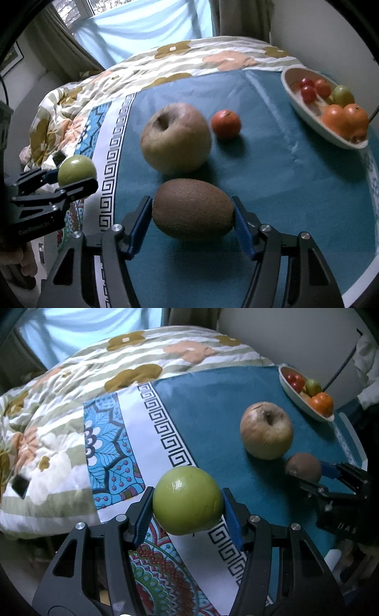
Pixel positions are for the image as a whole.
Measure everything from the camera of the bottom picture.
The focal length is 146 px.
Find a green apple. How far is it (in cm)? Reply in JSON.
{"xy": [187, 500], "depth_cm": 8.6}
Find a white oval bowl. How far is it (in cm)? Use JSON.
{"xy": [296, 397], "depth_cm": 23.1}
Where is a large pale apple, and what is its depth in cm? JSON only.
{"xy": [267, 430], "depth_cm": 14.0}
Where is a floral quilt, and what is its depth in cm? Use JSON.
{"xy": [71, 403], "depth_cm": 44.8}
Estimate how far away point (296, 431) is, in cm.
21.9
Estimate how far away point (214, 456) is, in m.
0.181
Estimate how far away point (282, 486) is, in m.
0.169
